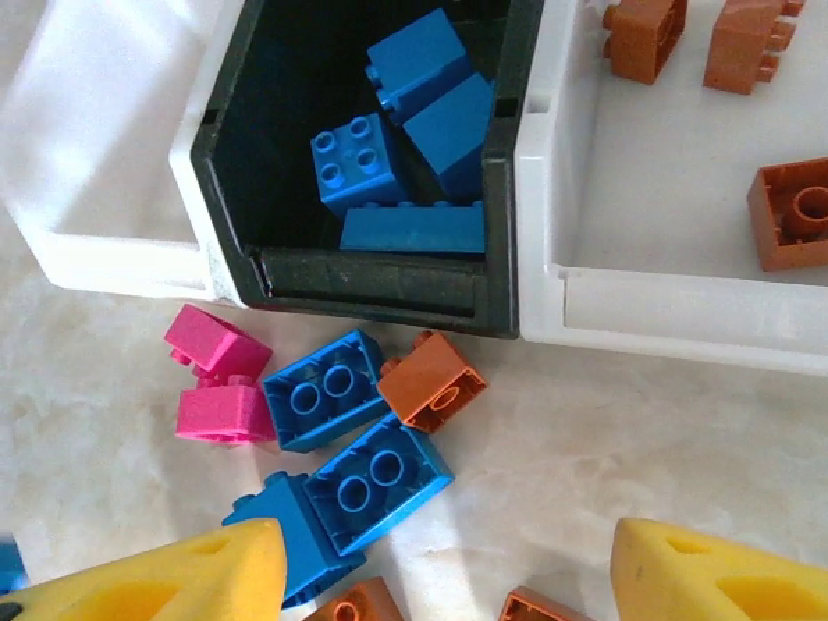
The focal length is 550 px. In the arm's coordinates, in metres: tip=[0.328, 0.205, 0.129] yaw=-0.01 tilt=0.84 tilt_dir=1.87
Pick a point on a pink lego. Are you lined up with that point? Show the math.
Pink lego: at (205, 341)
Where the gripper would land if lowered straight down: (550, 537)
Offset right in the image ≈ -0.136 m
Offset up in the image ≈ 0.079 m
Image right, in the arm's axes = (cos(yaw), sin(yaw)) = (cos(-0.01), sin(-0.01)) = (1.000, -0.010)
Image up, in the arm's axes = (-sin(yaw), cos(yaw)) = (0.010, 1.000)
Move = offset right * image right + offset up * image up = -0.136 * (1.000, -0.010) + 0.079 * (0.010, 1.000) = (-0.135, 0.080) m
New position = tip + move = (0.328, 0.205) + (-0.135, 0.080) = (0.193, 0.285) m
Length of the move = sqrt((-0.135)^2 + 0.080^2) = 0.157 m
Lined up (within 0.02 m)? 0.157 >= 0.02, so no
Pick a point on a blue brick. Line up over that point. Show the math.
Blue brick: at (384, 476)
Where the gripper would land if lowered straight down: (550, 537)
Offset right in the image ≈ -0.058 m
Offset up in the image ≈ 0.022 m
Image right, in the arm's axes = (cos(yaw), sin(yaw)) = (cos(-0.01), sin(-0.01)) = (1.000, -0.010)
Image up, in the arm's axes = (-sin(yaw), cos(yaw)) = (0.010, 1.000)
Move = offset right * image right + offset up * image up = -0.058 * (1.000, -0.010) + 0.022 * (0.010, 1.000) = (-0.058, 0.023) m
New position = tip + move = (0.328, 0.205) + (-0.058, 0.023) = (0.270, 0.228) m
Length of the move = sqrt((-0.058)^2 + 0.023^2) = 0.062 m
Already lined up (within 0.02 m)? 0.062 >= 0.02, so no
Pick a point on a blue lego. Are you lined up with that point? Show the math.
Blue lego: at (316, 567)
Where the gripper would land if lowered straight down: (550, 537)
Offset right in the image ≈ -0.077 m
Offset up in the image ≈ -0.009 m
Image right, in the arm's axes = (cos(yaw), sin(yaw)) = (cos(-0.01), sin(-0.01)) = (1.000, -0.010)
Image up, in the arm's axes = (-sin(yaw), cos(yaw)) = (0.010, 1.000)
Move = offset right * image right + offset up * image up = -0.077 * (1.000, -0.010) + (-0.009) * (0.010, 1.000) = (-0.077, -0.008) m
New position = tip + move = (0.328, 0.205) + (-0.077, -0.008) = (0.251, 0.197) m
Length of the move = sqrt((-0.077)^2 + (-0.008)^2) = 0.077 m
Lined up (within 0.02 m)? 0.077 >= 0.02, so no
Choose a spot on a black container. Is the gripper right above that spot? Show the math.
Black container: at (292, 82)
Where the gripper would land if lowered straight down: (550, 537)
Offset right in the image ≈ -0.088 m
Offset up in the image ≈ 0.182 m
Image right, in the arm's axes = (cos(yaw), sin(yaw)) = (cos(-0.01), sin(-0.01)) = (1.000, -0.010)
Image up, in the arm's axes = (-sin(yaw), cos(yaw)) = (0.010, 1.000)
Move = offset right * image right + offset up * image up = -0.088 * (1.000, -0.010) + 0.182 * (0.010, 1.000) = (-0.086, 0.183) m
New position = tip + move = (0.328, 0.205) + (-0.086, 0.183) = (0.242, 0.388) m
Length of the move = sqrt((-0.086)^2 + 0.183^2) = 0.202 m
Lined up (within 0.02 m)? 0.202 >= 0.02, so no
